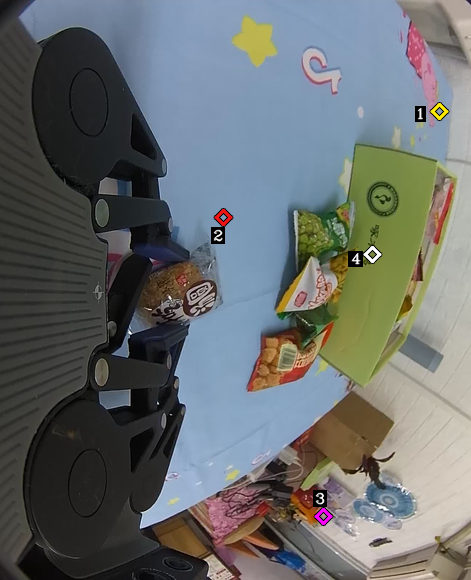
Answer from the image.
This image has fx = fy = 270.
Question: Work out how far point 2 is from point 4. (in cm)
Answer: 17.0 cm.

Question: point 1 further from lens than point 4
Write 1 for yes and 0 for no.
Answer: 1

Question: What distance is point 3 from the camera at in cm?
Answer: 137.4 cm.

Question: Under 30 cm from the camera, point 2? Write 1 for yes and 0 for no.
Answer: 1

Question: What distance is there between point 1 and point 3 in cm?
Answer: 221.4 cm.

